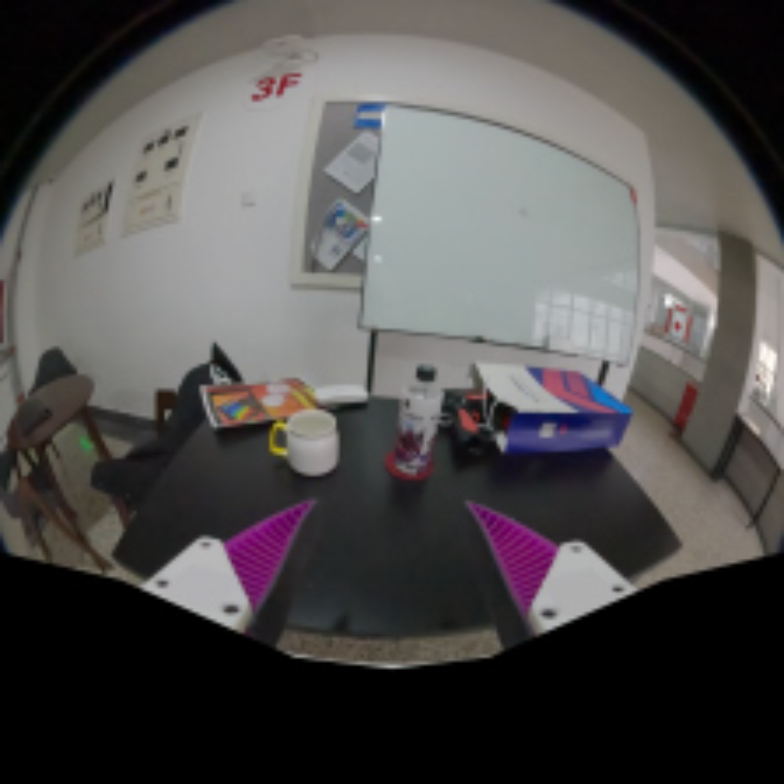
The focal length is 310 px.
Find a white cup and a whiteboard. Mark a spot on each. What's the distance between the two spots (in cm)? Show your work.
White cup: pixel (313, 446), depth ≈ 46.7 cm
Whiteboard: pixel (484, 229), depth ≈ 93.0 cm
Gap in the image plane ≈ 79.1 cm
Depth gap = 93.0 - 46.7 = 46.3 cm
Total distance = √(gap in the image plane² + depth gap²) = √(79.1² + 46.3²) = 91.7 cm
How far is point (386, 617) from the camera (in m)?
0.279
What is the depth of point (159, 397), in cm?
101.7
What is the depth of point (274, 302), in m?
1.390
